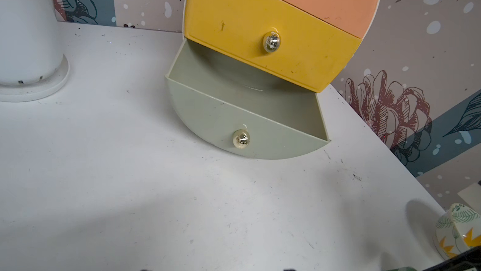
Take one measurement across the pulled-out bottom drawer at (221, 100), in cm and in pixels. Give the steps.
Physical span: about 21.0 cm
Endpoints: (166, 77), (325, 144)
Span in the image = sqrt((325 - 166)^2 + (144 - 77)^2) = 173 px
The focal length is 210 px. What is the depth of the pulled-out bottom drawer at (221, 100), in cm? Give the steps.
Distance = focal length * physical span / span in the image = 210 * 21.0 / 173 = 25.5 cm
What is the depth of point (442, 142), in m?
0.48
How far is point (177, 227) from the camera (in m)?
0.24
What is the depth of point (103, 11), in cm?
41.7
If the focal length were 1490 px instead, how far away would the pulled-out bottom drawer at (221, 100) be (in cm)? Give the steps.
Distance = focal length * physical span / span in the image = 1490 * 21.0 / 173 = 180.9 cm
